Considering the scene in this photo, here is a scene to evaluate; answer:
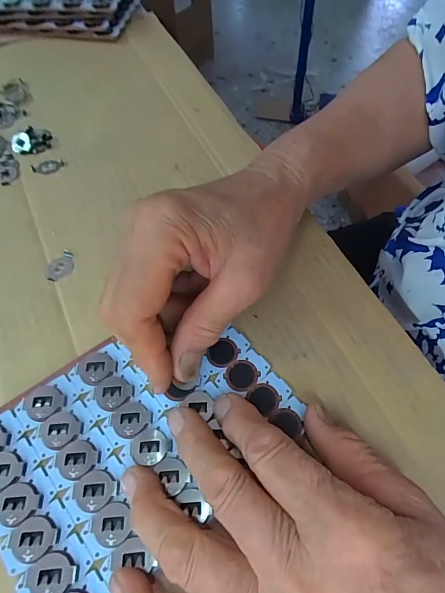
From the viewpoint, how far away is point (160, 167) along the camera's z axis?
316 mm

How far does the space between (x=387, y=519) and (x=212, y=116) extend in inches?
12.82

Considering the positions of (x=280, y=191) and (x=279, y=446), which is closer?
(x=279, y=446)

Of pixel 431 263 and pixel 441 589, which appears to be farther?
pixel 431 263

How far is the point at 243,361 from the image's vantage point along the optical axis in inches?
8.86

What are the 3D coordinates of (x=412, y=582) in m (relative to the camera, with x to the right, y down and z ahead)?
(0.060, 0.091, 0.119)

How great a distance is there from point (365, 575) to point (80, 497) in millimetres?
134

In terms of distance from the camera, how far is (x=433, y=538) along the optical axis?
13.4cm

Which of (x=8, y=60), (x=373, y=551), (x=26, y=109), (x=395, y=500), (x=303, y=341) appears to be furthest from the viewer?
(x=8, y=60)

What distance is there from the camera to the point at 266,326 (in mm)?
235

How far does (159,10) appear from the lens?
5.175ft

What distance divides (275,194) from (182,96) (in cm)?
21.7

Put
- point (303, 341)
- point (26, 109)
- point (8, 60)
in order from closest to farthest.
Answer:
point (303, 341) < point (26, 109) < point (8, 60)

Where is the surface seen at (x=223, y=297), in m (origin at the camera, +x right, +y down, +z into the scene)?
(0.001, 0.000, 0.194)

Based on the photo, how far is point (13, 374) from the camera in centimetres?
23.1

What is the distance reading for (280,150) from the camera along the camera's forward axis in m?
0.22

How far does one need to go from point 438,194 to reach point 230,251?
248 mm

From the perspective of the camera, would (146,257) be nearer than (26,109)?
Yes

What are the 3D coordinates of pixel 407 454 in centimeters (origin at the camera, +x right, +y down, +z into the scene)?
(9.7, 8.3, 19.5)

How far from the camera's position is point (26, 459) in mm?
205

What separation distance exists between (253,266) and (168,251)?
0.04 metres

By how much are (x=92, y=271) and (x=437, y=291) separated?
23.2 cm

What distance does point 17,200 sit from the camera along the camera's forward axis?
301 millimetres
